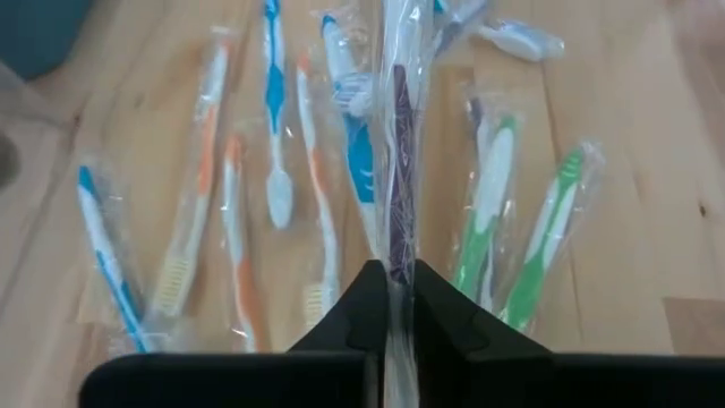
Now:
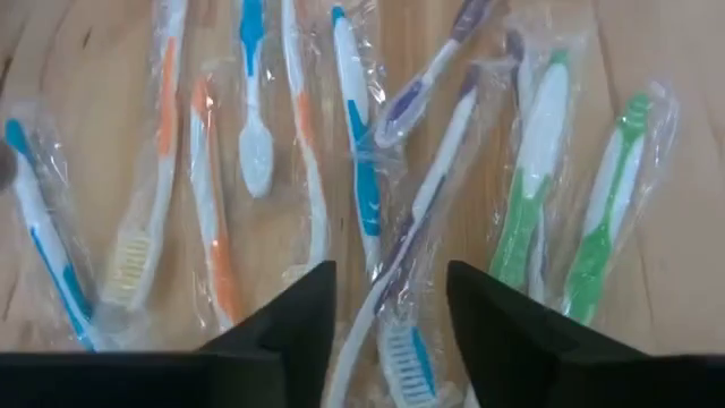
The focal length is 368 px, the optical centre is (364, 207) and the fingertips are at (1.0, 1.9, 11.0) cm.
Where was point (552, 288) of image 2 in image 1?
[497, 303]
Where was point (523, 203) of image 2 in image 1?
[476, 237]
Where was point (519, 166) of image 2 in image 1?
[474, 207]
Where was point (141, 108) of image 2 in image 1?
[183, 157]
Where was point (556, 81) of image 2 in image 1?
[504, 142]
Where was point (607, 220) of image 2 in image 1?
[542, 252]
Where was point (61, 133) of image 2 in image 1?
[120, 176]
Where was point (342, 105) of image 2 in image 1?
[345, 158]
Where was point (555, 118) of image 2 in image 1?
[503, 171]
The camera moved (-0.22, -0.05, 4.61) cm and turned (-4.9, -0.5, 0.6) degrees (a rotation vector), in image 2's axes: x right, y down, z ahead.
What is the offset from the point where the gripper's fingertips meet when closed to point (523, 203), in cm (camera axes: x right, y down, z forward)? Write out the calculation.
In image 1: (476, 237)
Lens distortion: small
Corrected for the turn = (476, 237) rotated by (4.9, 0.5, -0.6) degrees = (479, 204)
Disparity in x = 479 - 523 = -44 px
Pixels from centre = 479 - 364 = 115 px
Depth = (focal length * move right - pixels from centre * move ahead) / disparity = (368 * (-0.22) - 115 * 4.61) / (-44) = (-80.96 - 530.15) / (-44) = -611.11 / (-44) = 13.9 cm
Right of the camera = (x - centre x) * depth / focal length = (523 - 364) * 13.9 / 368 = 6.0 cm
Down from the camera = (y - centre y) * depth / focal length = (203 - 207) * 13.9 / 368 = -0.2 cm
From the fingertips = (right, down, depth) - fingertips = (6.0, -0.2, 13.9) - (1.0, 1.9, 11.0) = (5.0, -2.1, 2.9) cm
Between the fingers? no
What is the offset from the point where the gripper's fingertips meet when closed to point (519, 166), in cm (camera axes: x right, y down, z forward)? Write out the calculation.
In image 1: (474, 207)
Lens distortion: small
Corrected for the turn = (474, 207) rotated by (4.9, 0.5, -0.6) degrees = (478, 174)
Disparity in x = 478 - 519 = -41 px
Pixels from centre = 478 - 364 = 114 px
Depth = (focal length * move right - pixels from centre * move ahead) / disparity = (368 * (-0.22) - 114 * 4.61) / (-41) = (-80.96 - 525.54) / (-41) = -606.5 / (-41) = 14.8 cm
Right of the camera = (x - centre x) * depth / focal length = (519 - 364) * 14.8 / 368 = 6.2 cm
Down from the camera = (y - centre y) * depth / focal length = (166 - 207) * 14.8 / 368 = -1.6 cm
From the fingertips = (right, down, depth) - fingertips = (6.2, -1.6, 14.8) - (1.0, 1.9, 11.0) = (5.2, -3.5, 3.8) cm
Between the fingers? no
